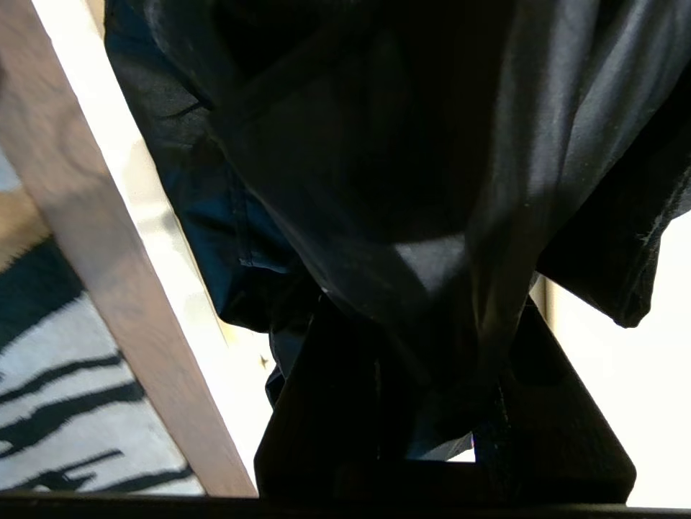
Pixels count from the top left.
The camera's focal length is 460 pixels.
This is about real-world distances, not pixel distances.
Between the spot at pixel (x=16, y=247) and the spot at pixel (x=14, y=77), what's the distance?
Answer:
20.7 cm
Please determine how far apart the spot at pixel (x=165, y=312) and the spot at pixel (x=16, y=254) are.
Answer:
19.2 cm
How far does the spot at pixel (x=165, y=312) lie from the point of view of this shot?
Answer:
68.0 cm
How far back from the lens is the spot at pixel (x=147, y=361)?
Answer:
70.6 cm
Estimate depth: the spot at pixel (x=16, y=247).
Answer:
60.9 cm
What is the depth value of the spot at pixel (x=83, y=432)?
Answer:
73.3 cm
